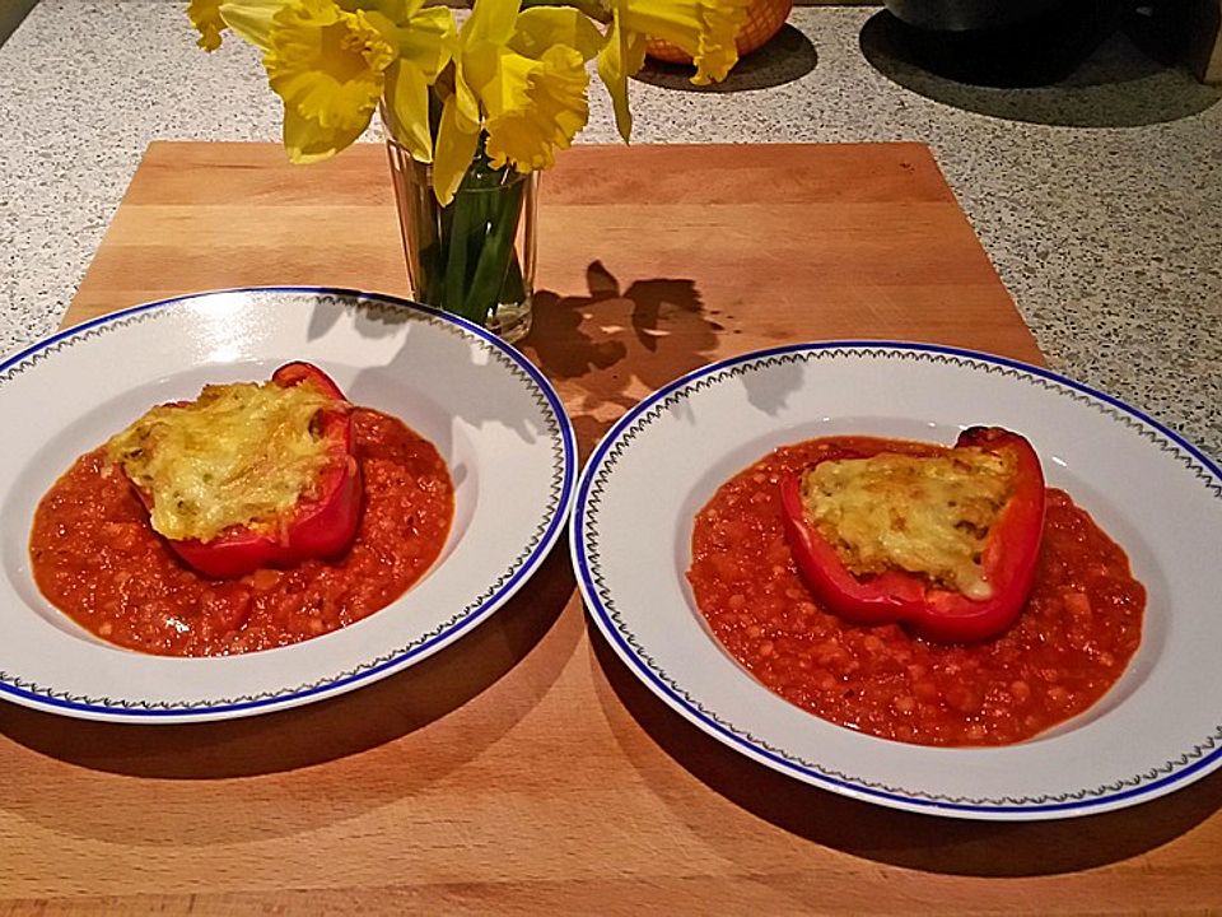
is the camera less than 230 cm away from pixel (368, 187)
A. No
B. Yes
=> B. Yes
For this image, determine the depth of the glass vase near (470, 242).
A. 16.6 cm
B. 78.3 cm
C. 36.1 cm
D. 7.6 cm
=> B. 78.3 cm
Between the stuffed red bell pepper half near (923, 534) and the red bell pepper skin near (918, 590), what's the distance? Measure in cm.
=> 2.1 cm
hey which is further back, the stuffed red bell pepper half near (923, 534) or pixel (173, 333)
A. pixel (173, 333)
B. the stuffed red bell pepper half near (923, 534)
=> A. pixel (173, 333)
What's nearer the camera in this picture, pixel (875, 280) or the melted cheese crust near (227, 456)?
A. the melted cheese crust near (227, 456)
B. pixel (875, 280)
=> A. the melted cheese crust near (227, 456)
